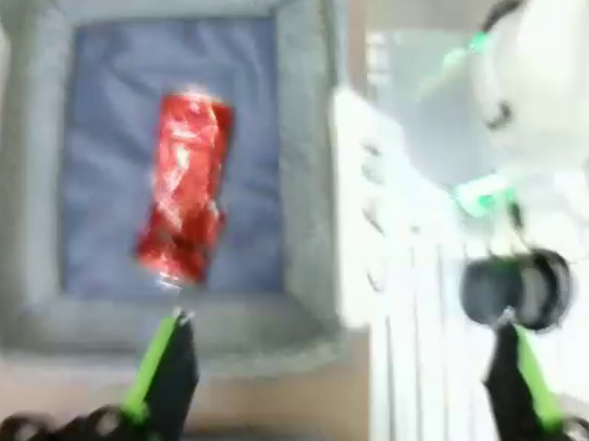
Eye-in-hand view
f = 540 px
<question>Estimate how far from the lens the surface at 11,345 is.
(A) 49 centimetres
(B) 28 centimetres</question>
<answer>(B) 28 centimetres</answer>
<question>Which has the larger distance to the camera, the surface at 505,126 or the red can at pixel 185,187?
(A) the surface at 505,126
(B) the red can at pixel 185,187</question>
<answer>(A) the surface at 505,126</answer>
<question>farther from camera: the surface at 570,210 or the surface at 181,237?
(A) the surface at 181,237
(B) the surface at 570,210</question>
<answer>(B) the surface at 570,210</answer>
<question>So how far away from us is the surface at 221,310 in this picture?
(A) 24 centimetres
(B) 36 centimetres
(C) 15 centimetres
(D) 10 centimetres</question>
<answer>(B) 36 centimetres</answer>
